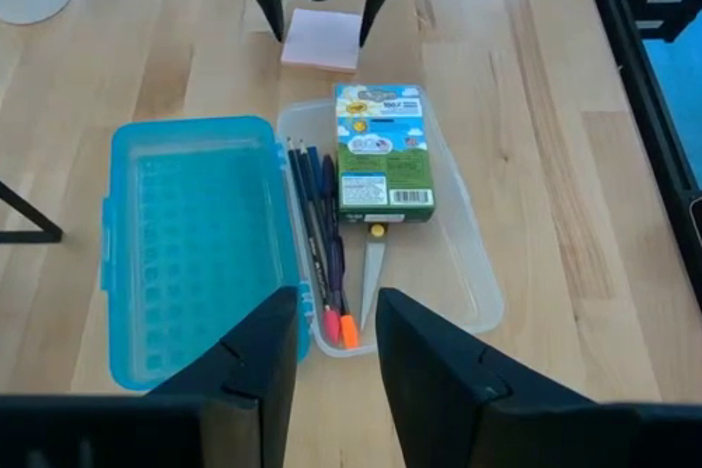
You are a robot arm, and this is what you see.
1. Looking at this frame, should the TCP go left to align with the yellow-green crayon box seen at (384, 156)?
No
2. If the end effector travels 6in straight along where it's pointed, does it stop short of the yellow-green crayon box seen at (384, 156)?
Yes
